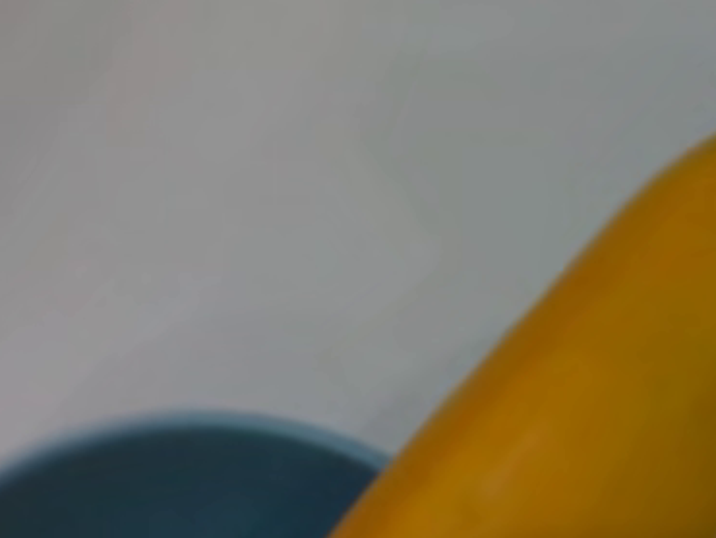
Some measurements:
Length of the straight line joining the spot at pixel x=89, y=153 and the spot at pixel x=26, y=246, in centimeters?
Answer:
3.7 centimeters
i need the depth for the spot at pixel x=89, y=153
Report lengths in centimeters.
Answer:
36.6 centimeters
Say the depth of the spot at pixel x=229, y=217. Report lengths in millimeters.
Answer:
338 millimeters
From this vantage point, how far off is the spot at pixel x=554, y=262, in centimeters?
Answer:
30.3 centimeters
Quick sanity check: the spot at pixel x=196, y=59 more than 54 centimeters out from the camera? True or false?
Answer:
False
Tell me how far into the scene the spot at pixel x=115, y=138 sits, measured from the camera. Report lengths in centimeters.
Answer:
36.8 centimeters
